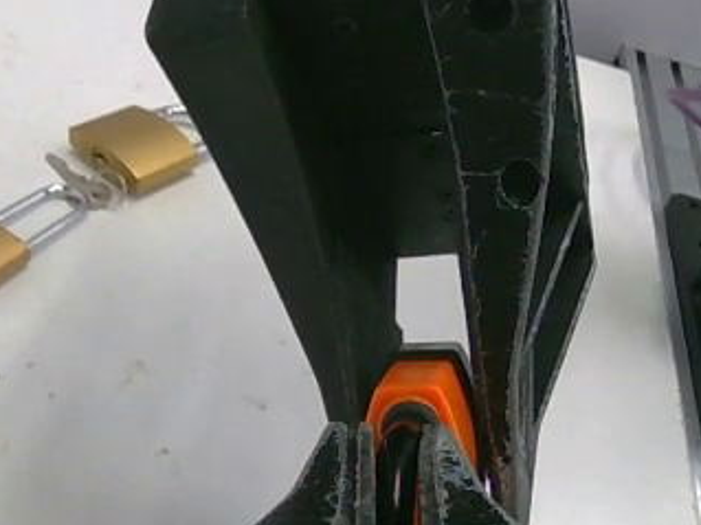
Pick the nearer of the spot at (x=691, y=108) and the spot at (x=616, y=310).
the spot at (x=616, y=310)
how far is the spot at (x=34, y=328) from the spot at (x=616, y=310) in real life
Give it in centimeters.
27.4 cm
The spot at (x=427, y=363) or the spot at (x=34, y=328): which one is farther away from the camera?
the spot at (x=34, y=328)
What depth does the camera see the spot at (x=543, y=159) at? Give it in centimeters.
16.1 cm
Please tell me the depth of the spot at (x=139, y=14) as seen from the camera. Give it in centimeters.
54.3 cm
